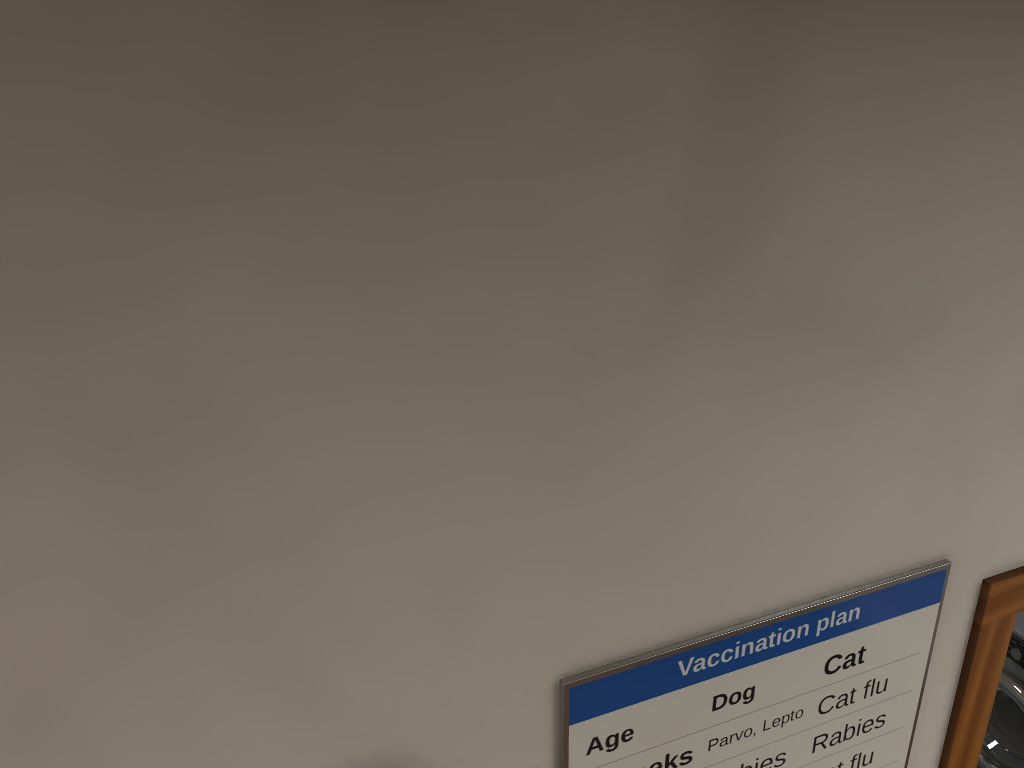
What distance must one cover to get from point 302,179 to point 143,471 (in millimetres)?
267

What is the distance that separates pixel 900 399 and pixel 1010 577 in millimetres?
407

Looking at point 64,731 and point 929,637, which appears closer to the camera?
point 64,731

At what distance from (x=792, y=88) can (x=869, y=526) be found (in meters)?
0.557

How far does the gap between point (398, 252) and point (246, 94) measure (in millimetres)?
165

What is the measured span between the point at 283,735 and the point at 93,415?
14.87 inches

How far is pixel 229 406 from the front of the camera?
2.262ft

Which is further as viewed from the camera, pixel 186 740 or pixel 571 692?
pixel 571 692

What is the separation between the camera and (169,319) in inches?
25.49

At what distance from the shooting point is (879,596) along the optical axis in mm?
1095

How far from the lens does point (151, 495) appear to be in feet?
2.267

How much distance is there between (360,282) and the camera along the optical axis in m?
0.694

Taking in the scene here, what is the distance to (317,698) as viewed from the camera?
2.711 ft

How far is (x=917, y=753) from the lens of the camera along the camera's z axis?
1289 millimetres

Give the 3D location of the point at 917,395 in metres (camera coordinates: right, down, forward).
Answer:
(0.481, 0.014, 1.001)

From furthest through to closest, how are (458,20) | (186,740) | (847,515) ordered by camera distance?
(847,515)
(186,740)
(458,20)

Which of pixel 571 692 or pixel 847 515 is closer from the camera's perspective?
pixel 571 692

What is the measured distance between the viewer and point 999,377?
1.047 metres

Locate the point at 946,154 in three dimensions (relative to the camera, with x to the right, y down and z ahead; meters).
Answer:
(0.455, -0.240, 0.885)

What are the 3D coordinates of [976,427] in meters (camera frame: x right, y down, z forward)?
(0.585, 0.055, 1.064)

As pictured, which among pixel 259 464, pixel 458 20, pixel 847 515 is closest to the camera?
pixel 458 20

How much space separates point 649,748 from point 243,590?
1.820 ft

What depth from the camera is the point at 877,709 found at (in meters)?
1.186
